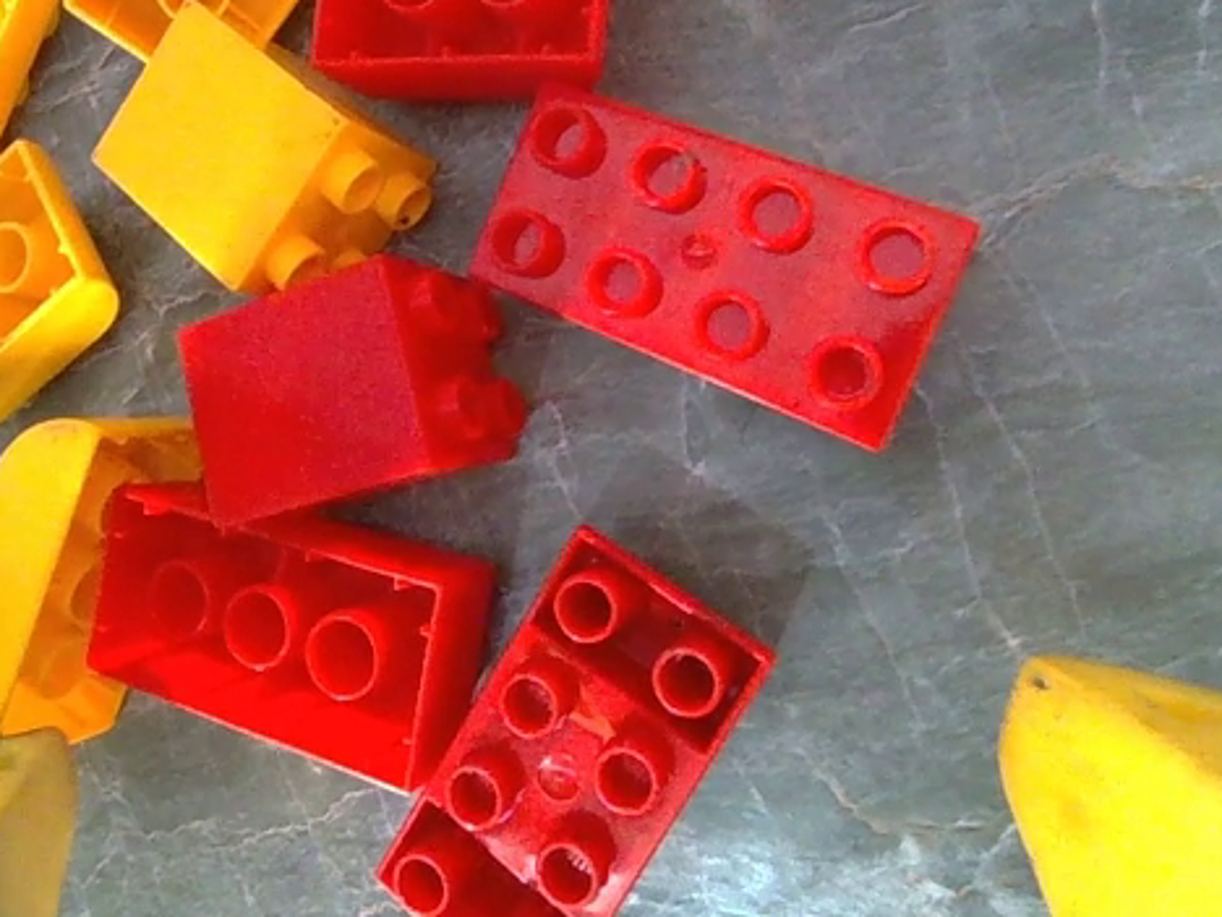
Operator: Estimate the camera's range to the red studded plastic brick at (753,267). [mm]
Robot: 136 mm
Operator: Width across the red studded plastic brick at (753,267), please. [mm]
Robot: 31 mm
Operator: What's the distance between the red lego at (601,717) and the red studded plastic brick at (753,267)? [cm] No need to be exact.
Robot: 6 cm
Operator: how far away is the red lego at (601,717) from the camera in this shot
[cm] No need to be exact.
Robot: 14 cm
